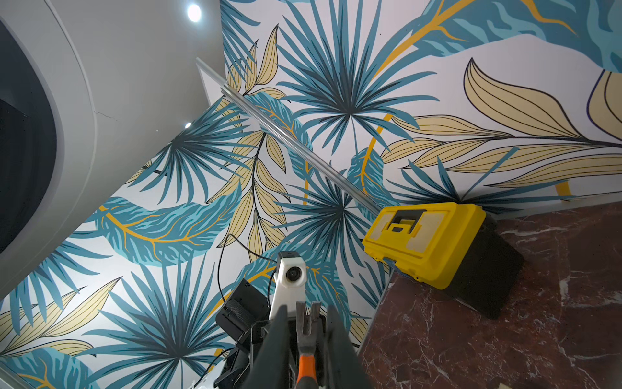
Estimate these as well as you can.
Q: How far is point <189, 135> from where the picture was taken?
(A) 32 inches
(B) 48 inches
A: A
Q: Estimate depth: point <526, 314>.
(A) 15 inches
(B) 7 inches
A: A
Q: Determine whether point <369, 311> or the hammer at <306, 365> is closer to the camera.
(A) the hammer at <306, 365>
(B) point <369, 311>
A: A
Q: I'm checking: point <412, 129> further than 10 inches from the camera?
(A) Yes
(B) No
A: A
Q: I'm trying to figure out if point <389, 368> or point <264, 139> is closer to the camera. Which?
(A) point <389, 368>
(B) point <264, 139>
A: A
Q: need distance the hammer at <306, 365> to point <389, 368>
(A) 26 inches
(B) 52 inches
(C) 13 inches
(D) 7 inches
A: A
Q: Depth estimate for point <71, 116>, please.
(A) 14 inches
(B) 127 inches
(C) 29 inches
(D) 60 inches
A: D
